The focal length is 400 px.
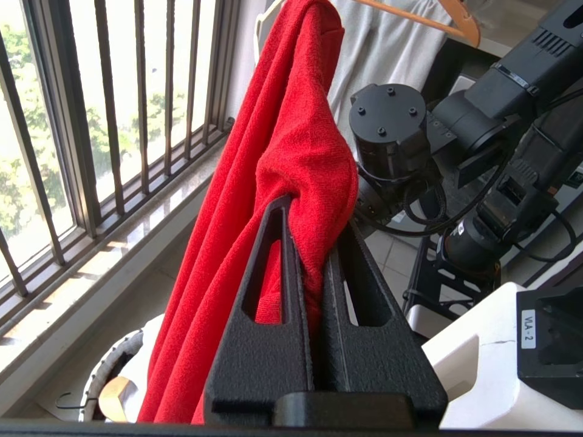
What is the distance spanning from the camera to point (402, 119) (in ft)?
1.033

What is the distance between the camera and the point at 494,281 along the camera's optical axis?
0.651m

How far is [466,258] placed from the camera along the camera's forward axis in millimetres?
669

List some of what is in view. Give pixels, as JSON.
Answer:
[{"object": "garment", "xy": [276, 140]}]

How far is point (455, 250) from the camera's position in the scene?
67.6 cm

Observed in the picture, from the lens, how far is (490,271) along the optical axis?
0.663 metres

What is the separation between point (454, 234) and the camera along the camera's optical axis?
0.679m

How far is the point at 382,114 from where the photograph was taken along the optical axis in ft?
1.042

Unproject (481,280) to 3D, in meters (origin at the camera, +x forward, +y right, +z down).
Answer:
(0.668, 0.313, 0.103)

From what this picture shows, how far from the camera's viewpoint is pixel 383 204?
0.370m
